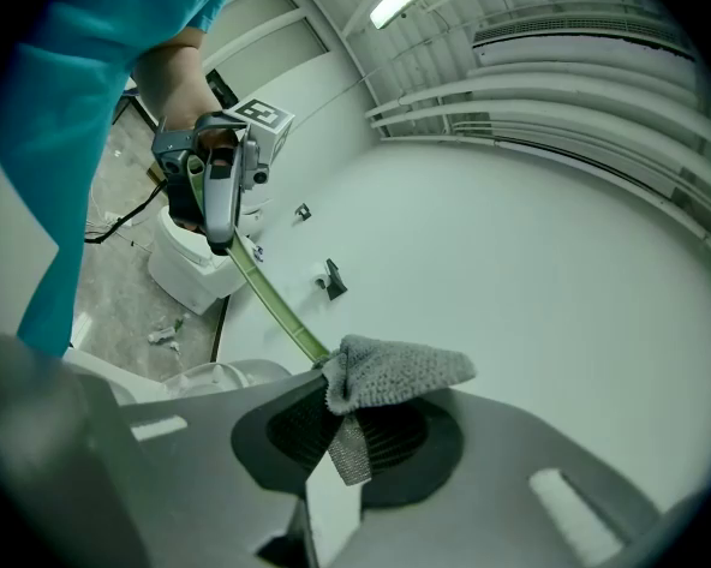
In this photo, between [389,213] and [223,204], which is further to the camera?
[389,213]

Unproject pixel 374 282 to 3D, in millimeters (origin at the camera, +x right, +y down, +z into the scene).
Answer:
(80, -5, 783)

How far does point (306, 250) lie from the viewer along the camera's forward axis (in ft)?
4.131

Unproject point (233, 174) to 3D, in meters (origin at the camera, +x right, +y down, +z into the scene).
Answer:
(-0.114, -0.101, 0.135)

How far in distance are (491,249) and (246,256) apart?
768mm

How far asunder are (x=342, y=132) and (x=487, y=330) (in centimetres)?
292.3

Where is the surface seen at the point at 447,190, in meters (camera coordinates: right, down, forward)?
(0.539, -0.548, 0.925)

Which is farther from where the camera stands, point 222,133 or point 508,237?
point 508,237

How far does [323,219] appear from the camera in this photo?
1.453m

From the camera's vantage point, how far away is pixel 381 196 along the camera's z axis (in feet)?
4.043

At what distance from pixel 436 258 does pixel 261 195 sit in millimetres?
2607

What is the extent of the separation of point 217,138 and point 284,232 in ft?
5.769

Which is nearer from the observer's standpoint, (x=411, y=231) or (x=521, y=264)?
(x=521, y=264)

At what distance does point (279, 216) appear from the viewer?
219.8 centimetres

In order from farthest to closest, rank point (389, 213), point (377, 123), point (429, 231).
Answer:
point (377, 123), point (389, 213), point (429, 231)

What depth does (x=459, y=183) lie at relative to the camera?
3.004 feet

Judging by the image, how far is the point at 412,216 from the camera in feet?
3.046

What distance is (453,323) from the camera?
52.2cm

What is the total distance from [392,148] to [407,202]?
1.470m

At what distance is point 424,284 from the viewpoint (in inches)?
25.84

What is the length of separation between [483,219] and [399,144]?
1877mm

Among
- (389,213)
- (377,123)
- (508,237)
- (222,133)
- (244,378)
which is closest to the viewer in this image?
(222,133)

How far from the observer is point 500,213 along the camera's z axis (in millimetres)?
655
